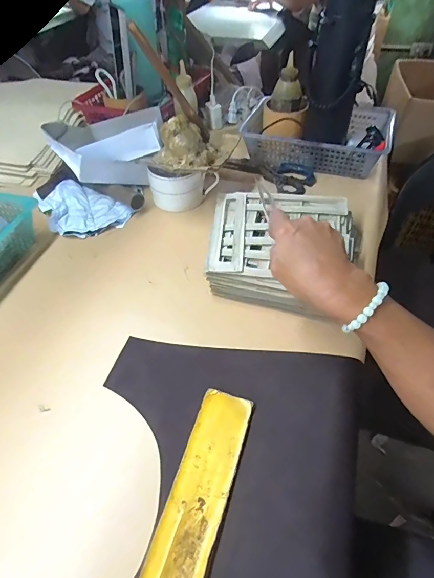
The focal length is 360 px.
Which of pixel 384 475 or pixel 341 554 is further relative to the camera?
pixel 384 475

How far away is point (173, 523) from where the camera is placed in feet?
0.922

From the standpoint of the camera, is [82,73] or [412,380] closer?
[412,380]

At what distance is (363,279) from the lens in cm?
31.0

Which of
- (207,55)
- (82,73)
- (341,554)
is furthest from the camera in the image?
(82,73)

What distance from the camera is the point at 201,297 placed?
17.26 inches

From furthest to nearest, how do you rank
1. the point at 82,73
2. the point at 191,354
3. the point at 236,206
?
the point at 82,73 → the point at 236,206 → the point at 191,354

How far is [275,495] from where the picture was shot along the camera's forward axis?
0.289 m

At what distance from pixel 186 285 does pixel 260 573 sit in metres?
0.295

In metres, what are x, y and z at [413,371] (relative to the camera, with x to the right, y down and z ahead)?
(0.160, 0.067, 0.290)

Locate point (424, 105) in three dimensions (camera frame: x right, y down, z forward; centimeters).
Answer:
(79.8, -70.7, 137.0)

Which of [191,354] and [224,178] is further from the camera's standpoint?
[224,178]

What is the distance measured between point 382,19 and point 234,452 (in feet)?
7.969

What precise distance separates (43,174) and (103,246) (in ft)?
0.788

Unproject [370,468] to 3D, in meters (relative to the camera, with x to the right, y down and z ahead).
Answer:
(0.455, 0.534, 1.059)

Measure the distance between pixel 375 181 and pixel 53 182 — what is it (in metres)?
0.560

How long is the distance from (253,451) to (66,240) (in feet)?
1.238

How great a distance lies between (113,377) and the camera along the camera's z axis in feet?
1.222

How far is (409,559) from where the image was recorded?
0.349m

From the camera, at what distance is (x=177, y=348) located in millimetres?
386

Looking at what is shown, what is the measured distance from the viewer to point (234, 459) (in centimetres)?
31.0

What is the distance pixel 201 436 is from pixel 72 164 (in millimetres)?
440

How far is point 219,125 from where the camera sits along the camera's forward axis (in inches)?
26.81
